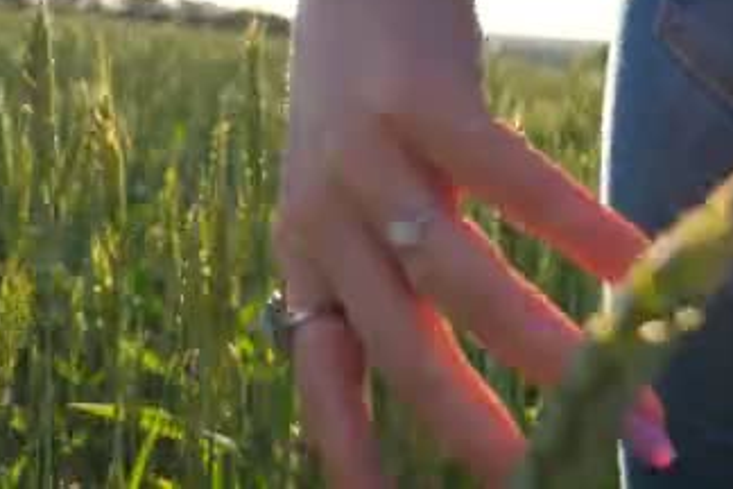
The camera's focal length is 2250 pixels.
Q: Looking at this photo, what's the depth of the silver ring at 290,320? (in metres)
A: Maybe 0.599 m.
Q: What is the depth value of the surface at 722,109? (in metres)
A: 0.620 m, roughly.
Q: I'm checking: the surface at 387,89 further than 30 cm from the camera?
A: yes
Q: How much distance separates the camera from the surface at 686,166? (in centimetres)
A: Close to 63.2 cm.
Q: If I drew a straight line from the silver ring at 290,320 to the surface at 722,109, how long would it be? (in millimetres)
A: Looks like 134 mm.
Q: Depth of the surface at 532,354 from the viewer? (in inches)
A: I'd estimate 19.9 in.
